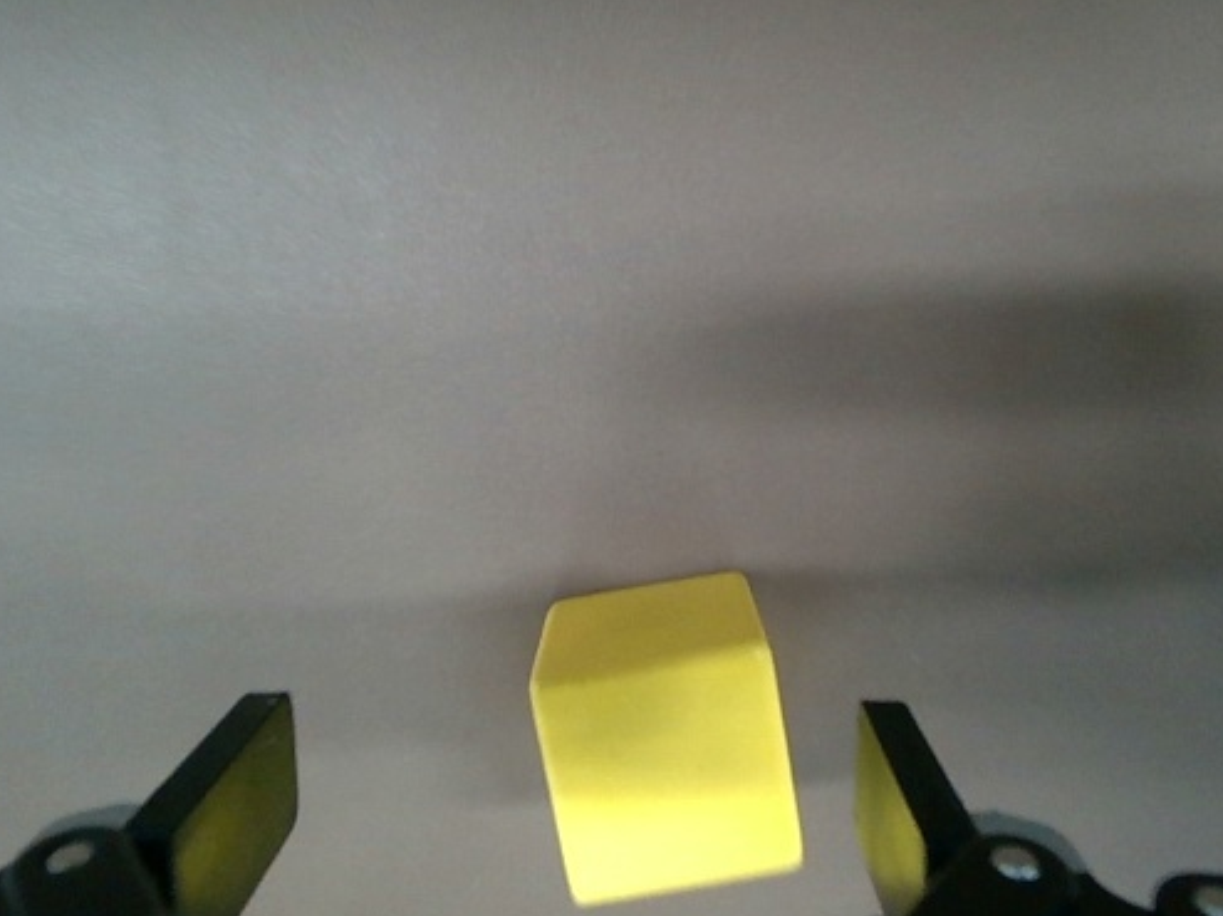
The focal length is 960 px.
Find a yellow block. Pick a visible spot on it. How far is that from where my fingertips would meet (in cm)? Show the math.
Where the fingertips would meet: pixel (584, 724), depth ≈ 16.4 cm
Yellow block: pixel (667, 768), depth ≈ 19.2 cm
Ahead = object depth - fingertip depth = 19.2 - 16.4 = 2.8 cm
Right of the fingertips ≈ 1.5 cm
Down from the fingertips ≈ 1.9 cm
Total distance = sqrt(ahead^2 + right^2 + down^2) = sqrt(2.8^2 + 1.5^2 + 1.9^2) = 3.7 cm
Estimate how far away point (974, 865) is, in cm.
10.5
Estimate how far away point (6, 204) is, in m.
0.227
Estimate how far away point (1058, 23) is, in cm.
22.4
